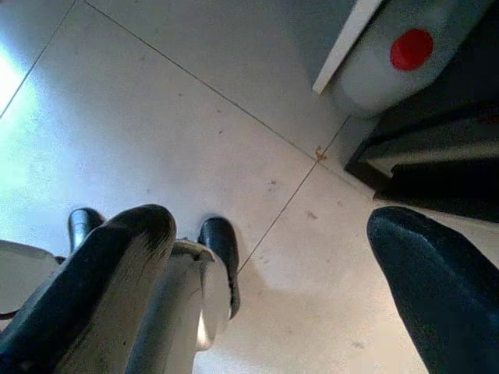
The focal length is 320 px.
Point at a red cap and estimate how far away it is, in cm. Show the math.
Location: (410, 47)
Endpoints: (399, 37), (424, 62)
Size in pixels = sqrt((424 - 399)^2 + (62 - 37)^2) = 35 px
Real size ≈ 4.6 cm
Depth = focal length * real size / size in pixels = 320 * 4.6 / 35 = 42.1 cm
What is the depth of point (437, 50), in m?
0.39
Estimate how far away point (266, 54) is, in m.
0.60
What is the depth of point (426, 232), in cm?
7.4
